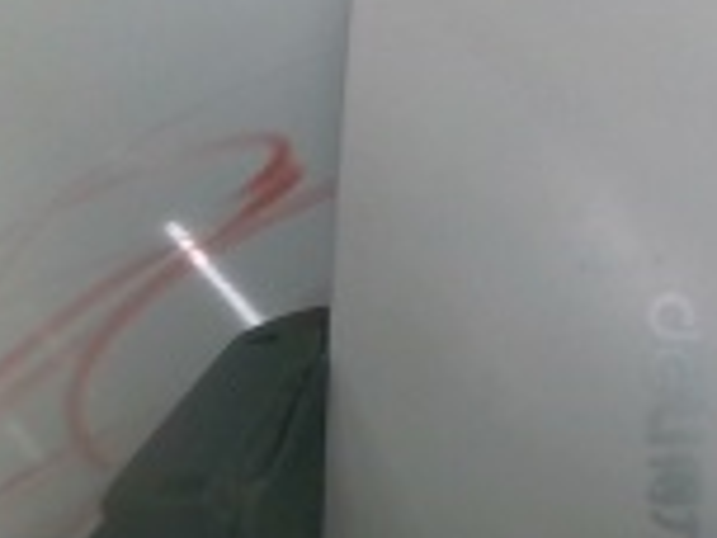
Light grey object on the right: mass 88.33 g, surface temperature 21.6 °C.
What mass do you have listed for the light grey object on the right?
88.33 g

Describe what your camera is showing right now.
A blurry close-up shows a pale surface with looping red lines and a bright white streak, a dark angular part at the bottom, and a large light grey object with faint lettering filling the right side.

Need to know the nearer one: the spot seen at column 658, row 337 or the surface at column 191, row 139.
The spot seen at column 658, row 337

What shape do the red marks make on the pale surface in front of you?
They form long, curved, looping lines.

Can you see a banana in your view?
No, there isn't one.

